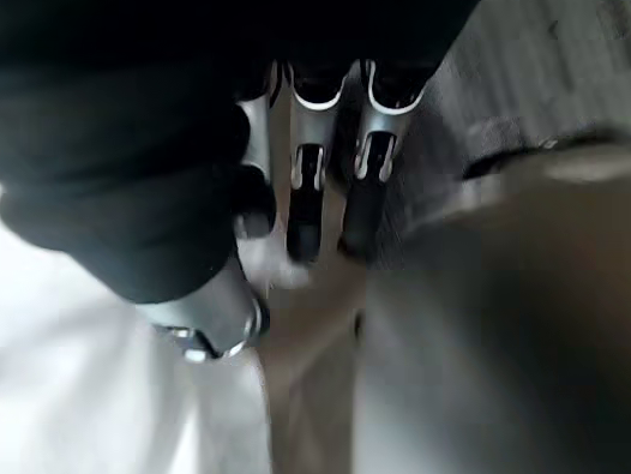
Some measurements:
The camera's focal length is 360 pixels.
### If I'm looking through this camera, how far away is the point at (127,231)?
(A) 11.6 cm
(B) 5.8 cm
B

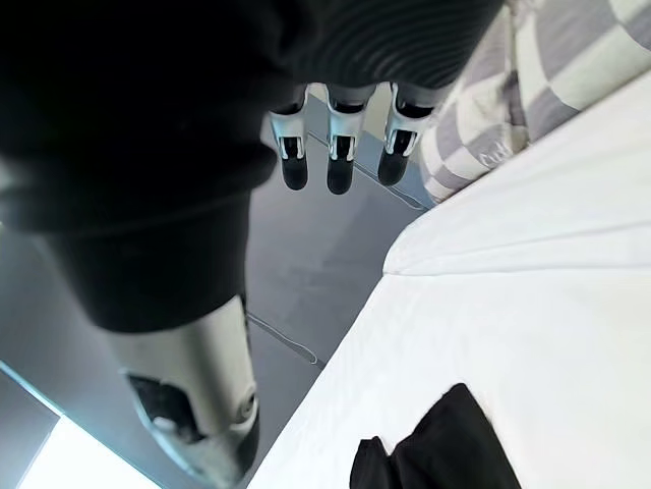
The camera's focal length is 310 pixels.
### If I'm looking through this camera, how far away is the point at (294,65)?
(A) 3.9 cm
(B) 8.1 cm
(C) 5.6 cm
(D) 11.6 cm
C

